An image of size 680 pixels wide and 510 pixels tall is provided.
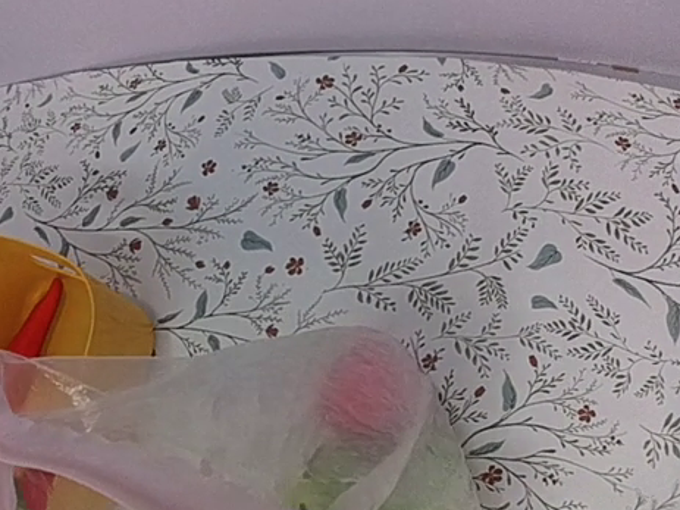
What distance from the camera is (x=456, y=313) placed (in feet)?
1.31

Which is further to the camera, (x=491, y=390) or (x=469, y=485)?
(x=491, y=390)

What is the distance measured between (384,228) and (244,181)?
14.3cm

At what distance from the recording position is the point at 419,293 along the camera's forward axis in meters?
0.41

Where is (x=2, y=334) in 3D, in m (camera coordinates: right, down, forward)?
(-0.360, 0.082, 0.446)

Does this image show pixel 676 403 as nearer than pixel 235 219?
Yes

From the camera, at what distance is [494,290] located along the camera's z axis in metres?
0.40

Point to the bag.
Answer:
(262,441)

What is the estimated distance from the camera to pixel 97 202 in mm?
502

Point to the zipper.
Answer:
(129,478)

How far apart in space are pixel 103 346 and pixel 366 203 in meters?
0.25

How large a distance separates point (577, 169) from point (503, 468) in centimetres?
26.5

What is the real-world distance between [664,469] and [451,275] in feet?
0.82

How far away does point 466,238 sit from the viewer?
417 mm

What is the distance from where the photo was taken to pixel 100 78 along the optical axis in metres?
0.56

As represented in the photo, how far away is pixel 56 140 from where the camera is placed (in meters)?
0.55

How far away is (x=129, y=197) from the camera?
1.620ft

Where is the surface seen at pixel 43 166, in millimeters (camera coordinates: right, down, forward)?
(-363, -113, 537)

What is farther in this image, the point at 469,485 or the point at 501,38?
the point at 501,38
